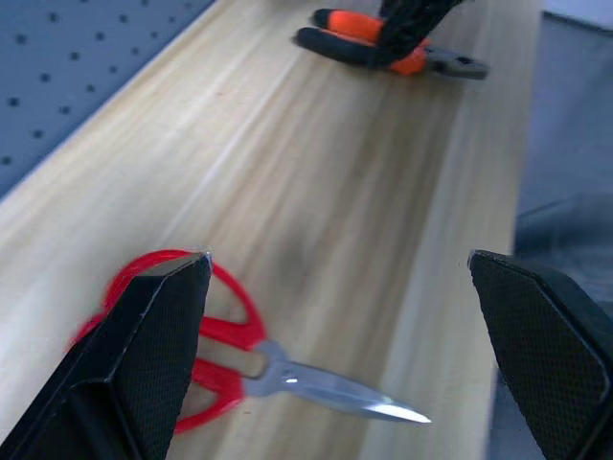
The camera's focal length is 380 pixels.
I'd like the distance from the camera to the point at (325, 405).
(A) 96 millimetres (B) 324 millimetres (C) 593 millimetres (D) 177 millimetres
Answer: D
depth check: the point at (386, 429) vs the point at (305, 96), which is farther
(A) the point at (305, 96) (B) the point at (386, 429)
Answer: A
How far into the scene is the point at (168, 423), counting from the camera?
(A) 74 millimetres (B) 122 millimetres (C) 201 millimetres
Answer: A
